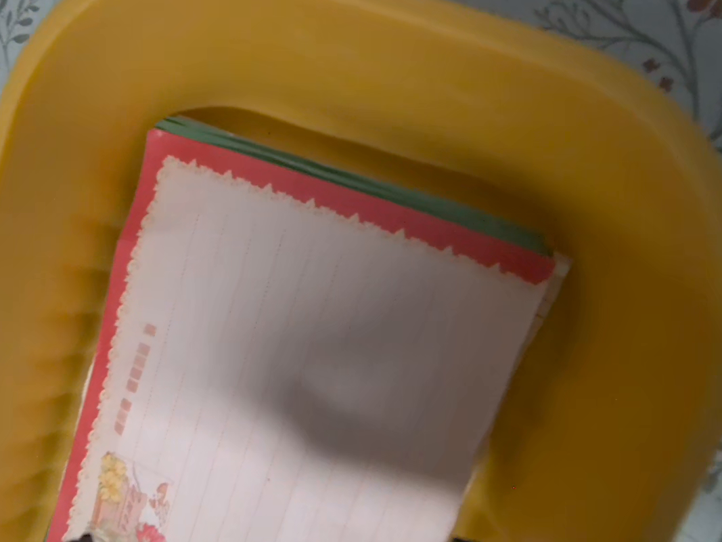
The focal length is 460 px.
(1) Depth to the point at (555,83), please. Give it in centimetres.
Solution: 9.9 cm.
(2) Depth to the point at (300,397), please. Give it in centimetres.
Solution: 14.3 cm.
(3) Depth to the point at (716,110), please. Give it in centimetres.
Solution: 15.8 cm.
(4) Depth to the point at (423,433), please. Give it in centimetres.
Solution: 13.9 cm.
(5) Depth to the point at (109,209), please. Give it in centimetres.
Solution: 14.4 cm.
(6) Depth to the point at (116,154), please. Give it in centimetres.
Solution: 13.8 cm.
